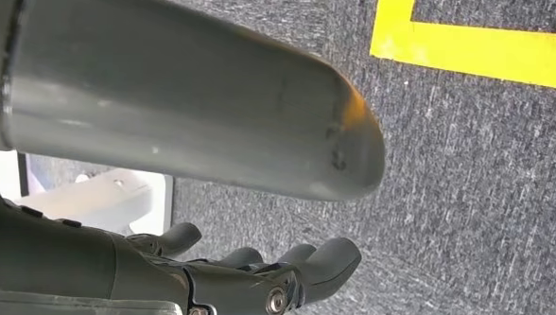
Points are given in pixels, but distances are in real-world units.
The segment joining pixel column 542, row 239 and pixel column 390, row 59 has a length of 34.3 cm.
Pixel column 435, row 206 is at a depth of 68.2 cm.
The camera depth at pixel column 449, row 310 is 69.2 cm.
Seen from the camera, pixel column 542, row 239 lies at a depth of 58.5 cm.
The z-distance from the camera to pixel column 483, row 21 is 59.1 cm.
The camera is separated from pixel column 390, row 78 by 70.1 cm.
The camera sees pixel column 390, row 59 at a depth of 69.6 cm.
